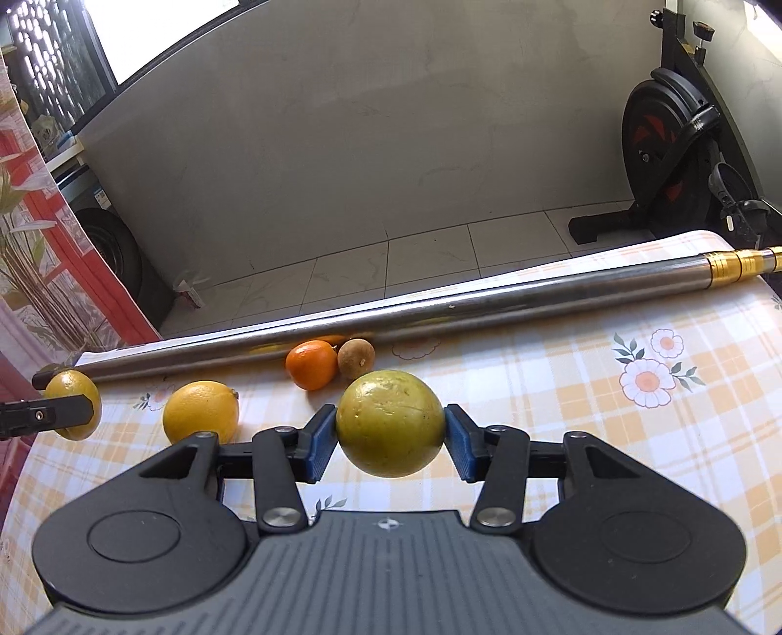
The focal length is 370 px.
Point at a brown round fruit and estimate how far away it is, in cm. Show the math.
Location: (357, 359)
Opposite edges: (338, 367), (373, 348)
Size in the image = √((373 - 338)² + (367 - 348)²) = 40 px
Physical size ≈ 2.9 cm
Depth = focal length · physical size / size in the image = 370 · 2.9 / 40 = 26.8 cm
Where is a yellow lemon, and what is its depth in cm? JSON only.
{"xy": [202, 413], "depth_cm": 22.7}
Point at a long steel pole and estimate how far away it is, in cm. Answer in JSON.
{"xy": [440, 307], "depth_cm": 26.2}
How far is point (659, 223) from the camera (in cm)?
82.4
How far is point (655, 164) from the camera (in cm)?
73.1
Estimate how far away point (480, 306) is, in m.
0.256
